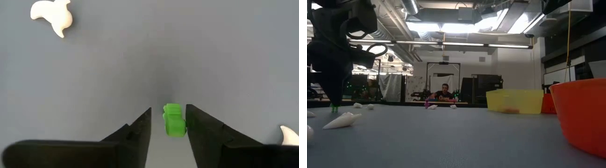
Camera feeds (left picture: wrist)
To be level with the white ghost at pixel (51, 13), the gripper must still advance 1.5 cm.
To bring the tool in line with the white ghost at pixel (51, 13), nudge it left.
